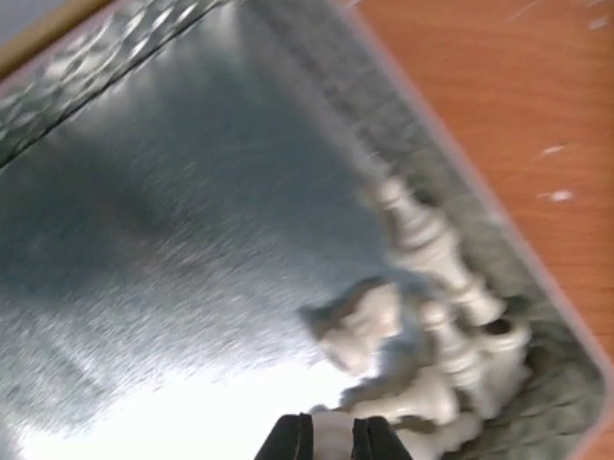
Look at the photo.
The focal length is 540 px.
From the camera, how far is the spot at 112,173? Around 17.0 centimeters
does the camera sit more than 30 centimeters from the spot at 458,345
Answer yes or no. No
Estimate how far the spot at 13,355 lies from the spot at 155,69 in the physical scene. Around 9.7 centimeters
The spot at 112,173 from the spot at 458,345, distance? Around 12.5 centimeters
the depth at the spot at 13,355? Around 16.4 centimeters
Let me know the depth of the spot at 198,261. Around 17.6 centimeters
